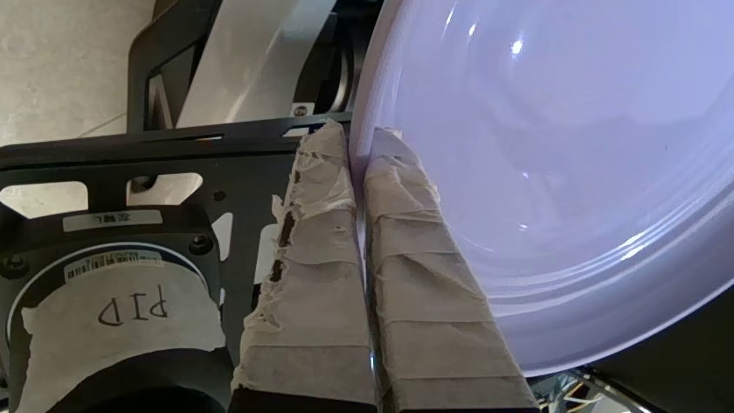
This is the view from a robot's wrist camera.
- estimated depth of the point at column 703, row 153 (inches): 8.3
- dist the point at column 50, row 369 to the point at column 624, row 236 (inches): 9.3
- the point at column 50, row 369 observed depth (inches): 9.3
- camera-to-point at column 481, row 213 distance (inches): 7.1
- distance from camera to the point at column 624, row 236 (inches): 8.4
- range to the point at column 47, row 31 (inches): 26.7
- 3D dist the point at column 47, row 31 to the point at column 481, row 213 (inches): 27.7
